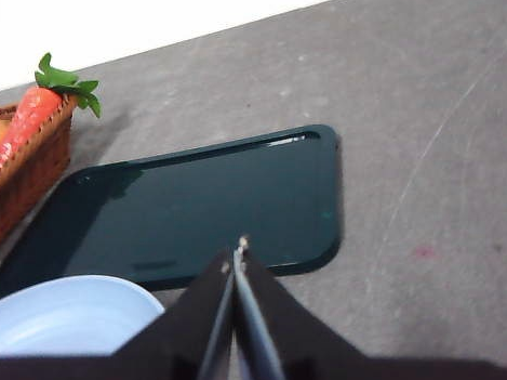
my fingertips and the dark tray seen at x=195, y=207: how far apart?
25.7 centimeters.

